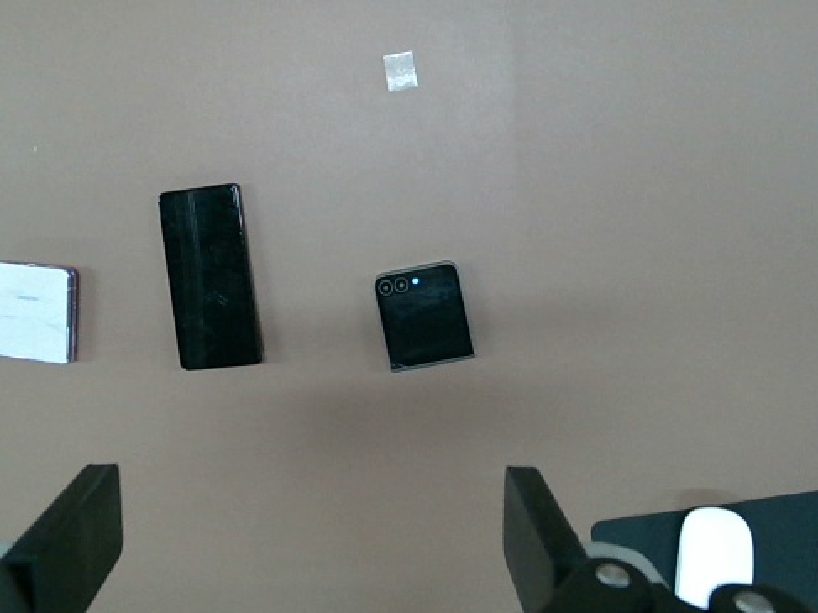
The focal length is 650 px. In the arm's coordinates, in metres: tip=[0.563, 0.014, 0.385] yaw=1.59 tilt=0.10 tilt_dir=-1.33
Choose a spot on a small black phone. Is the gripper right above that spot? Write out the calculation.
Small black phone: at (425, 316)
Spot straight below the gripper: (386, 257)
Offset right in the picture: about 0.032 m
Offset up in the picture: about -0.049 m
Picture right, in the arm's axes = (cos(yaw), sin(yaw)) = (cos(1.59), sin(1.59)) = (-0.019, 1.000)
Picture up, in the arm's axes = (-sin(yaw), cos(yaw)) = (-1.000, -0.019)
Move = offset right * picture right + offset up * picture up = 0.032 * (-0.019, 1.000) + (-0.049) * (-1.000, -0.019) = (0.048, 0.033) m
Goal = tip + move = (0.563, 0.014) + (0.048, 0.033) = (0.611, 0.047) m
Length of the move = sqrt(0.048^2 + 0.033^2) = 0.058 m
Lined up (within 0.02 m)? 0.058 >= 0.02, so no
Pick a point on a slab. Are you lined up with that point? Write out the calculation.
Slab: at (210, 276)
Spot straight below the gripper: (386, 257)
Offset right in the picture: about -0.150 m
Offset up in the picture: about -0.013 m
Picture right, in the arm's axes = (cos(yaw), sin(yaw)) = (cos(1.59), sin(1.59)) = (-0.019, 1.000)
Picture up, in the arm's axes = (-sin(yaw), cos(yaw)) = (-1.000, -0.019)
Move = offset right * picture right + offset up * picture up = -0.150 * (-0.019, 1.000) + (-0.013) * (-1.000, -0.019) = (0.016, -0.150) m
Goal = tip + move = (0.563, 0.014) + (0.016, -0.150) = (0.579, -0.136) m
Length of the move = sqrt(0.016^2 + (-0.150)^2) = 0.151 m
Lined up (within 0.02 m)? 0.151 >= 0.02, so no
